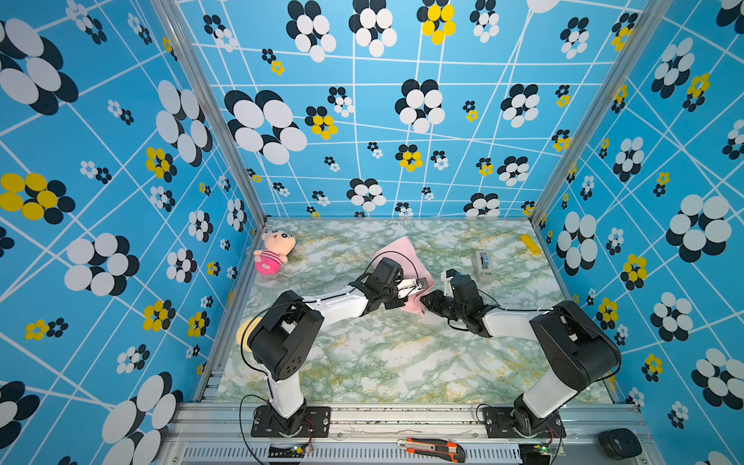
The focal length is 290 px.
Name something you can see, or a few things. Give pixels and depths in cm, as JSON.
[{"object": "pink plush doll toy", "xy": [278, 244], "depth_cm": 105.2}, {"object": "yellow tape piece", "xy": [526, 239], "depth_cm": 114.9}, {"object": "black computer mouse", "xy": [618, 444], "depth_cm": 69.4}]
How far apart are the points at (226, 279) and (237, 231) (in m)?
0.186
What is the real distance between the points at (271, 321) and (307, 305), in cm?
6.5
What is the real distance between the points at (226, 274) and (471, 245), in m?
0.930
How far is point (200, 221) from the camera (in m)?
0.866
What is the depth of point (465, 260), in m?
1.096
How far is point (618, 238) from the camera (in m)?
0.836
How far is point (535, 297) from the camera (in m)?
0.990
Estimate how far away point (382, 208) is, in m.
1.242
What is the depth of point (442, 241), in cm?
115.5
